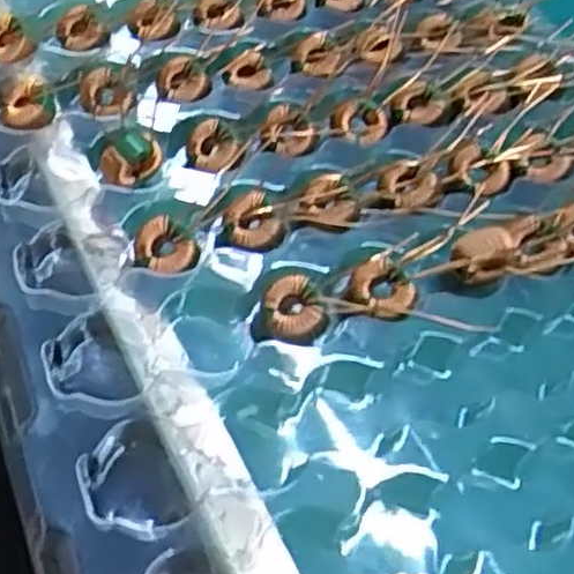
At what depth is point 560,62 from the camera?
351mm

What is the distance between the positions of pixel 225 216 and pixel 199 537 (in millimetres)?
107

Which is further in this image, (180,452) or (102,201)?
(102,201)

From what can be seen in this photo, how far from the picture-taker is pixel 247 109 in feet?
1.009

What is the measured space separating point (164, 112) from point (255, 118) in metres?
0.036

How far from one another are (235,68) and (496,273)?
129mm

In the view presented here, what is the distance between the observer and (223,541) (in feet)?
0.775

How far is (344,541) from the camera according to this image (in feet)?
0.784

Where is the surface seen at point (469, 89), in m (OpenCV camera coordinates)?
(0.076, -0.085, 0.345)

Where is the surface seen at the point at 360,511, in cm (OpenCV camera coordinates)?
(1.9, 6.3, 24.2)

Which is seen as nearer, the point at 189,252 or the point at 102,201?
the point at 189,252

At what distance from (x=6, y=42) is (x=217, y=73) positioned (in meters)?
0.089

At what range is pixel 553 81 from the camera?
0.354 metres

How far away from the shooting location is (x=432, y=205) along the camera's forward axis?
0.306 meters

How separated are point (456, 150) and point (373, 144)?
0.105ft

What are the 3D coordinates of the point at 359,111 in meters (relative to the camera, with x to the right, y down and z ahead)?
(0.028, -0.072, 0.322)

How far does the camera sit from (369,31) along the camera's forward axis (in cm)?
35.0

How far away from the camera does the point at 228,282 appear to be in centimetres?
27.1

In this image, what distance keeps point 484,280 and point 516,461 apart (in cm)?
6.7

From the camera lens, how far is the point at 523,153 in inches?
12.96
